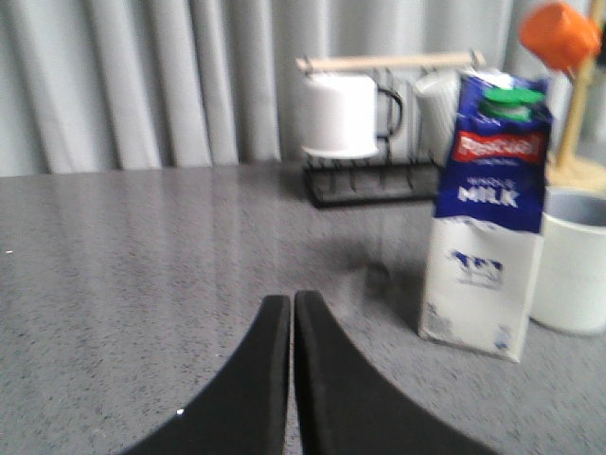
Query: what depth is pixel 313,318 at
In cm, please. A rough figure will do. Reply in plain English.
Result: In this image, the depth of pixel 313,318 is roughly 10 cm.
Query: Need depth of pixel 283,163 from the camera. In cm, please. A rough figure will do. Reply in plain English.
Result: From the lens, pixel 283,163 is about 78 cm away.
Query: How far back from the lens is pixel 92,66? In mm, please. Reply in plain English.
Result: Looking through the camera, pixel 92,66 is about 710 mm away.
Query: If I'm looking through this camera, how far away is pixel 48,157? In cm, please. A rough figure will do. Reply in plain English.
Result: The distance between the lens and pixel 48,157 is 73 cm.
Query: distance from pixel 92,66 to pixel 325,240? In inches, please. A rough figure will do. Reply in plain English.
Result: The real-world distance between pixel 92,66 and pixel 325,240 is approximately 18 in.
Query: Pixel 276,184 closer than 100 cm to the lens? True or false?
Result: true
